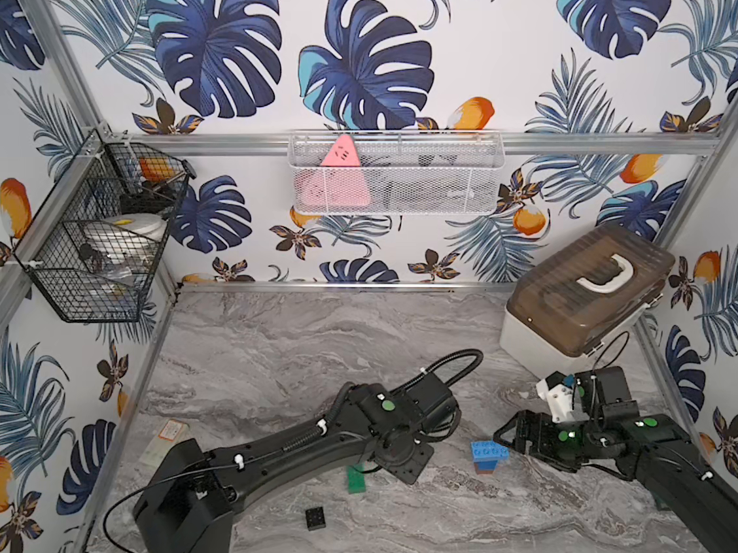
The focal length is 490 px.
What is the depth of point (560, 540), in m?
0.855
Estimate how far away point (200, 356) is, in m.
1.104
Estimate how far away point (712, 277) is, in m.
0.988
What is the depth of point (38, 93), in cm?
79.9
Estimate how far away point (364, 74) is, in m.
0.867
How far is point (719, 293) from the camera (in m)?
0.973
